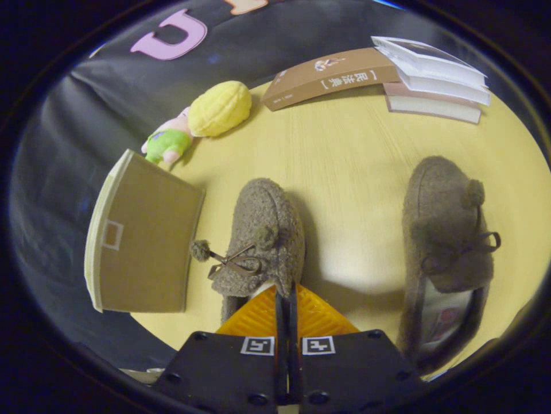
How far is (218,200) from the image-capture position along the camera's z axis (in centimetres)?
32.6

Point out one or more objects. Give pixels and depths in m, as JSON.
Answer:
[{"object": "storage box", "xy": [144, 242], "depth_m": 0.223}, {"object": "table", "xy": [353, 172], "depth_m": 0.222}]

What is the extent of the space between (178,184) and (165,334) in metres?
0.402

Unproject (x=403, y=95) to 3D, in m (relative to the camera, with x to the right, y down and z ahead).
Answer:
(0.181, -0.192, 0.177)

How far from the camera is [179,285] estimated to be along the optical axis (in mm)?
268

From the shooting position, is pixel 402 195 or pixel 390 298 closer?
pixel 390 298

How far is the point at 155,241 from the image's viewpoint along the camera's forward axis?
0.242 m

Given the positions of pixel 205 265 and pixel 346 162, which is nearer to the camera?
pixel 346 162

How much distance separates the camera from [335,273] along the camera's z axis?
192 millimetres

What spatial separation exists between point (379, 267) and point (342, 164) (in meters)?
0.155

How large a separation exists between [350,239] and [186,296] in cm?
29.8

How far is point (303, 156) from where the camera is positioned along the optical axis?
0.878 ft

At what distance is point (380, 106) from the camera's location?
226 millimetres

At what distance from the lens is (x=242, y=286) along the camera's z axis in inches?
5.02

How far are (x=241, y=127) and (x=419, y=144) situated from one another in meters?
0.343

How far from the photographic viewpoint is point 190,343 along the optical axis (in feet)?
0.183

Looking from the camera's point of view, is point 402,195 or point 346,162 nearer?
point 402,195

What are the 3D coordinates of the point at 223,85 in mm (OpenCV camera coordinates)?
(-123, -314, 328)
